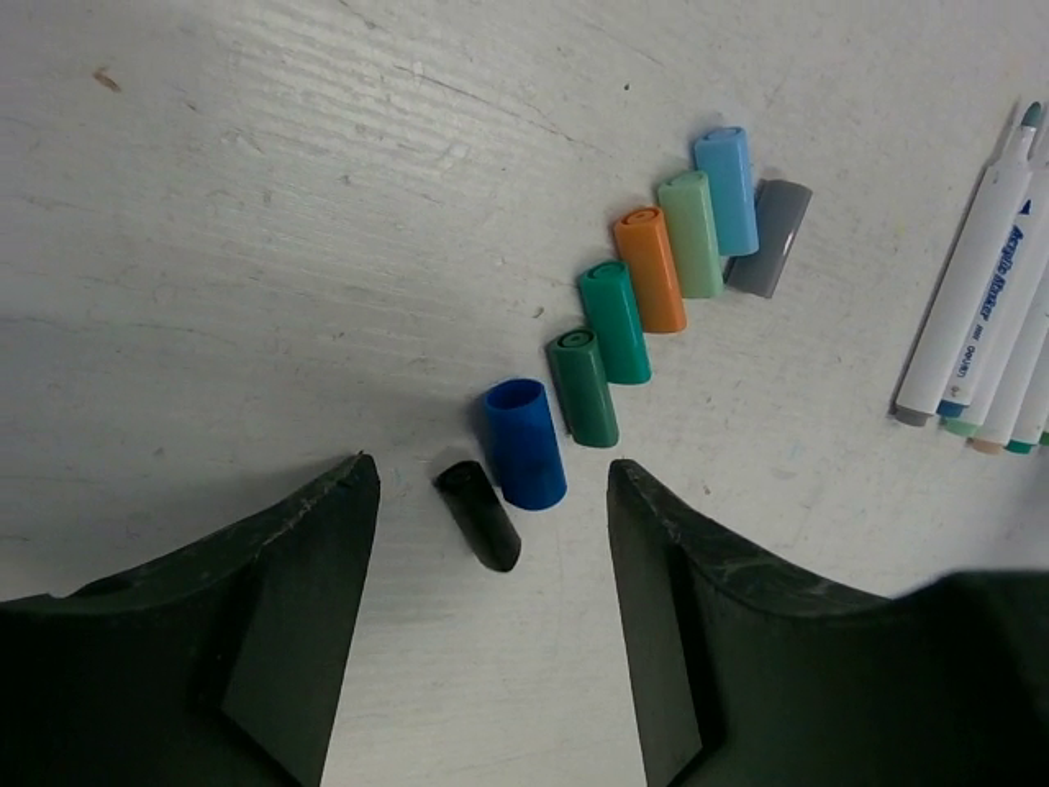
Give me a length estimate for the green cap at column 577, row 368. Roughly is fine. About 3 cm
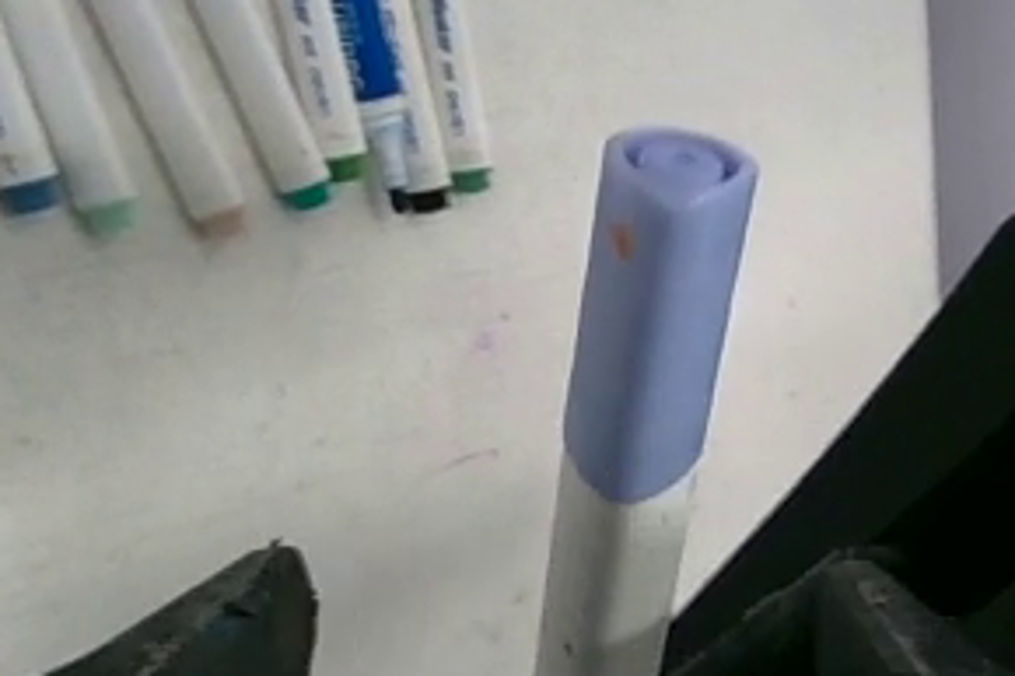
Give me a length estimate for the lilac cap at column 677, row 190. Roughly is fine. About 3 cm
